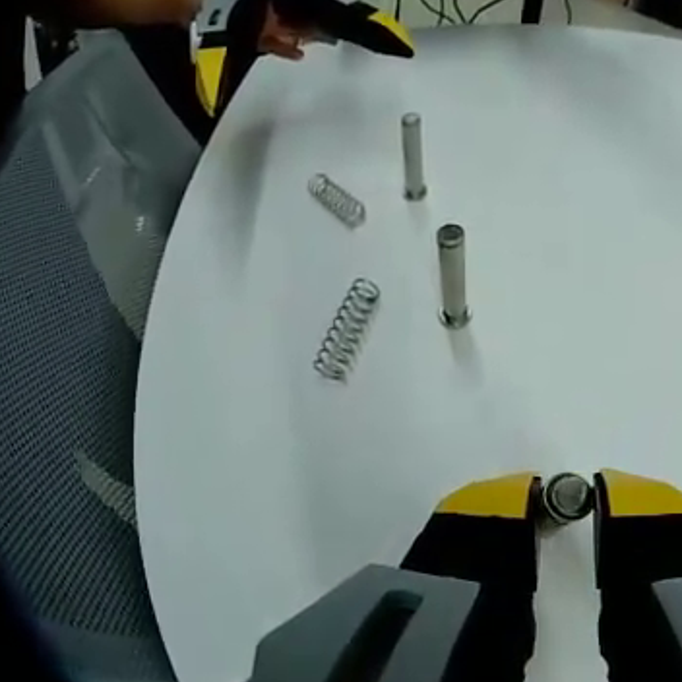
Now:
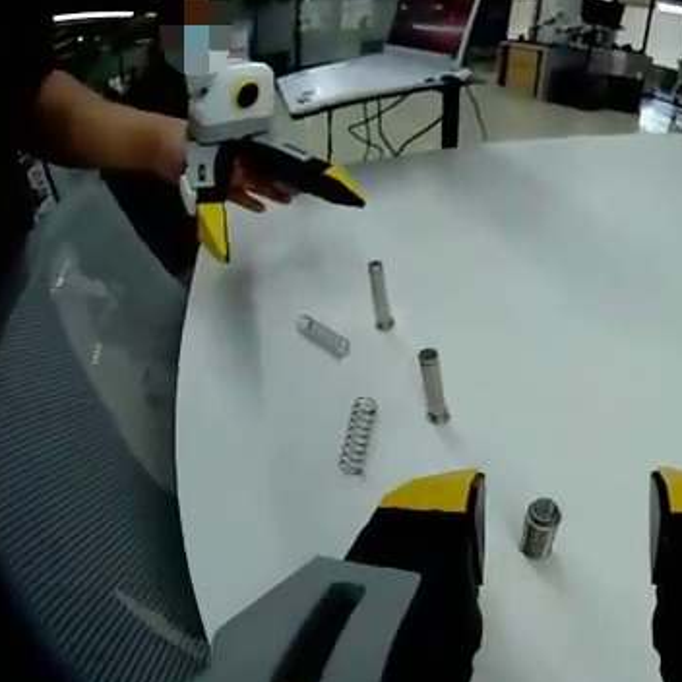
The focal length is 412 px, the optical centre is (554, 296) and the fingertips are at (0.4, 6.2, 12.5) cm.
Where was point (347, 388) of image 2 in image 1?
[351, 264]
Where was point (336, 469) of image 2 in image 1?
[311, 368]
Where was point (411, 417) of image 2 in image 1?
[421, 315]
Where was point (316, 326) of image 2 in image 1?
[331, 188]
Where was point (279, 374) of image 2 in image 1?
[278, 240]
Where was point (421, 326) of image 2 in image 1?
[455, 200]
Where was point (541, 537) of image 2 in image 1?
[558, 524]
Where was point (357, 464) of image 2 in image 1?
[339, 366]
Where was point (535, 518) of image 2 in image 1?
[555, 505]
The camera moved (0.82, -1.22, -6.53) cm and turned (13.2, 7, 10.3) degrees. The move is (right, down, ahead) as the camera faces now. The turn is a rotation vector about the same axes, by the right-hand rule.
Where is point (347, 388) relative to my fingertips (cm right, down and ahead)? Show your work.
Same point in image 1: (351, 264)
Lens distortion: too large to triangulate
Depth by eye ≈ 25.9 cm
Right of the camera ≈ -14.6 cm
Down from the camera ≈ 6.5 cm
From the fingertips = (right, down, depth) − fingertips = (-14.6, 6.5, 25.9) − (0.4, 6.2, 12.5) = (-15.0, 0.3, 13.4) cm
Between the fingers? no
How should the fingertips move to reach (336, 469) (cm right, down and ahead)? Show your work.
Same point in image 1: (311, 368)
Lens distortion: too large to triangulate
Depth by eye ≈ 20.8 cm
Right of the camera ≈ -13.2 cm
Down from the camera ≈ 10.5 cm
From the fingertips = (right, down, depth) − fingertips = (-13.2, 10.5, 20.8) − (0.4, 6.2, 12.5) = (-13.6, 4.3, 8.3) cm
Between the fingers? no
